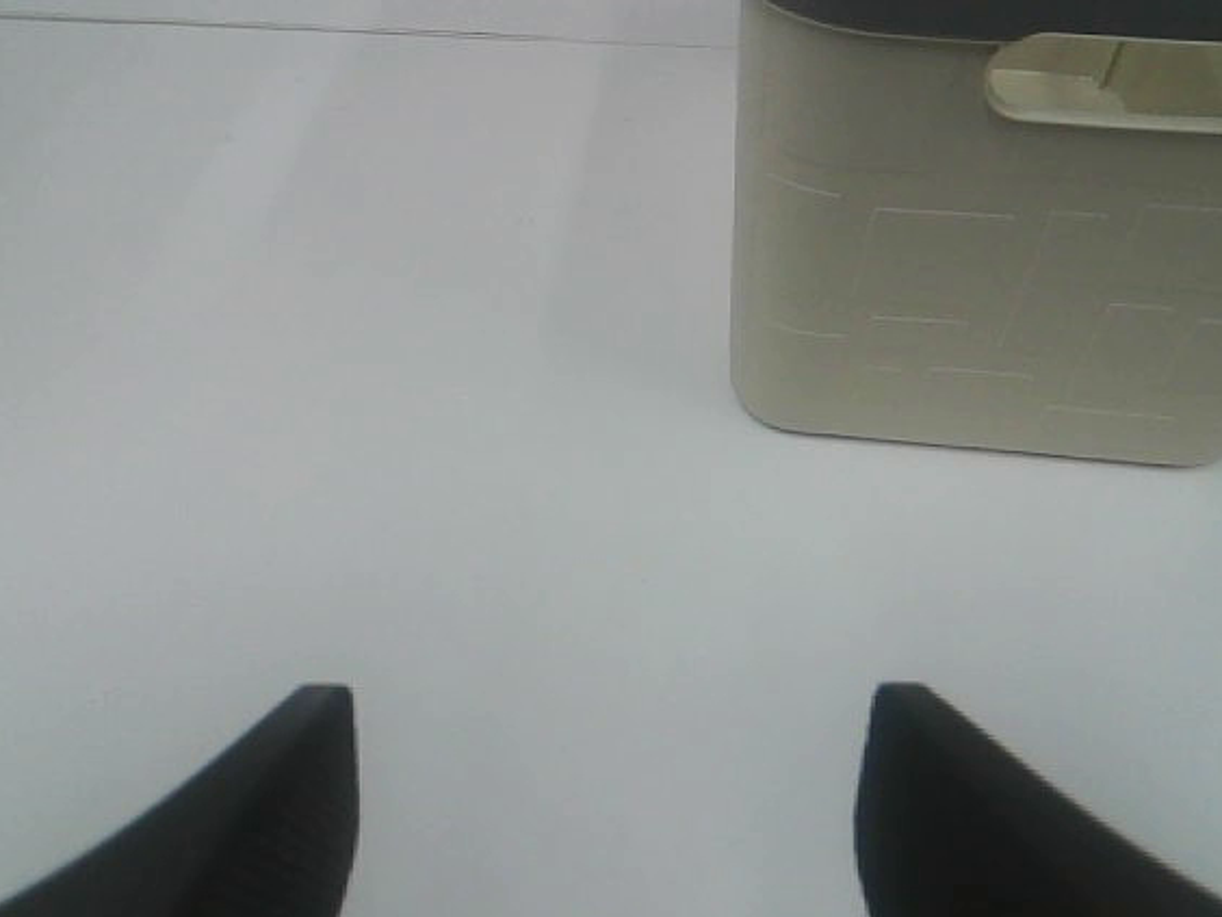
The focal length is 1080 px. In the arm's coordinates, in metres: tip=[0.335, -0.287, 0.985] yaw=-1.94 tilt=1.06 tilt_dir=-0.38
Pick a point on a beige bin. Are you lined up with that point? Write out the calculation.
Beige bin: at (1006, 285)
Spot straight below the gripper: below the image
Error right in the image ≈ 0.154 m
Error up in the image ≈ 0.251 m
Image right, in the arm's axes = (cos(yaw), sin(yaw)) = (cos(-1.94), sin(-1.94)) = (-0.361, -0.933)
Image up, in the arm's axes = (-sin(yaw), cos(yaw)) = (0.933, -0.361)
Move = error right × image right + error up × image up = 0.154 × (-0.361, -0.933) + 0.251 × (0.933, -0.361) = (0.179, -0.234) m
Goal = tip + move = (0.335, -0.287) + (0.179, -0.234) = (0.514, -0.521) m
Length of the move = √(0.179² + (-0.234)²) = 0.295 m
Lined up (within 0.02 m)? 0.295 ≥ 0.02, so no
